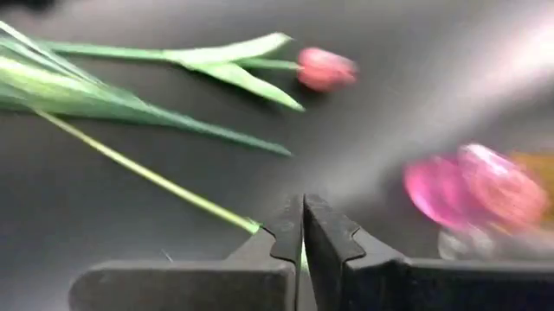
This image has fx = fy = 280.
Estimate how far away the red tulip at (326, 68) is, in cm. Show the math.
Physical size ≈ 3.7 cm
Opposite edges: (319, 91), (332, 53)
Size in pixels = √((332 - 319)² + (91 - 53)²) = 40 px
Depth = focal length · physical size / size in pixels = 280 · 3.7 / 40 = 25.9 cm
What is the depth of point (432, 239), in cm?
26.3
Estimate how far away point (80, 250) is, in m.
0.206
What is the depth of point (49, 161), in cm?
21.3
